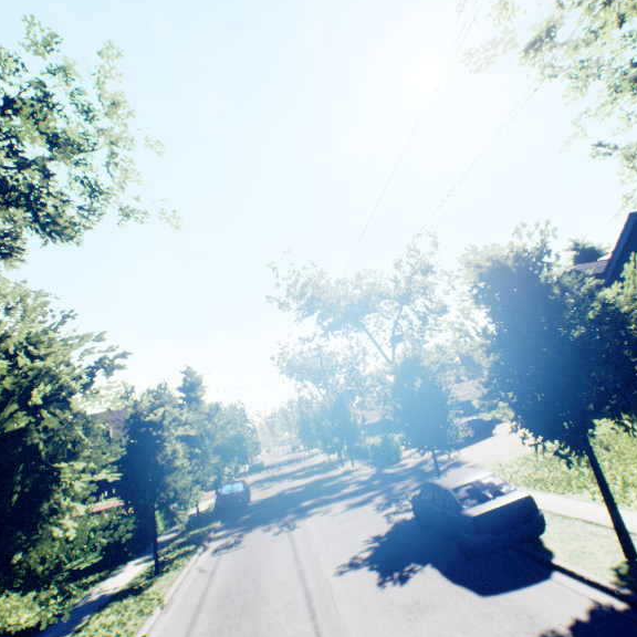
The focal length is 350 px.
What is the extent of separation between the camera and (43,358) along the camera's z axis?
24.5 feet

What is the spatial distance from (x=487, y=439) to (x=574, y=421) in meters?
20.1

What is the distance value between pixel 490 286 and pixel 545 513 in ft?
22.1

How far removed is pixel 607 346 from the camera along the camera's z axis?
21.8 feet

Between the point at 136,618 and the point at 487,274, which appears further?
the point at 136,618

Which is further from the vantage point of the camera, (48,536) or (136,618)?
(136,618)

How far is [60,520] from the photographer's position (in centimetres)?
547

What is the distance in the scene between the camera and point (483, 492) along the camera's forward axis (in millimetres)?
8531

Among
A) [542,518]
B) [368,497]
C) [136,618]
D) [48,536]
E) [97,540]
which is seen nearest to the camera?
[48,536]

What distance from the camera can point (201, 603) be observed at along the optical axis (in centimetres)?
946

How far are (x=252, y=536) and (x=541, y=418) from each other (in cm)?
1299

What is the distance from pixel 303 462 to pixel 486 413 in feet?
81.5

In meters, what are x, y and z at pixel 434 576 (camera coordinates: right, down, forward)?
(2.63, 5.84, 7.83)

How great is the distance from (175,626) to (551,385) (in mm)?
10368

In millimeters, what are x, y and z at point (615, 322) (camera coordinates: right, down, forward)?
(5498, 78, 6317)

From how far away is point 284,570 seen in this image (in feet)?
34.1

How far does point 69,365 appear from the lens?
6.79 m

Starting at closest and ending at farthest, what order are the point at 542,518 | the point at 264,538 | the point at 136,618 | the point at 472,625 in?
1. the point at 472,625
2. the point at 542,518
3. the point at 136,618
4. the point at 264,538

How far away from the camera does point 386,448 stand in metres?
28.6

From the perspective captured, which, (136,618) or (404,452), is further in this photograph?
(404,452)

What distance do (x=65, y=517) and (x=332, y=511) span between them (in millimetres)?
13209

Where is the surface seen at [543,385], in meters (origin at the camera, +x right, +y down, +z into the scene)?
(4.92, 1.46, 7.50)

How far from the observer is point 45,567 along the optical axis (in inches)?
261
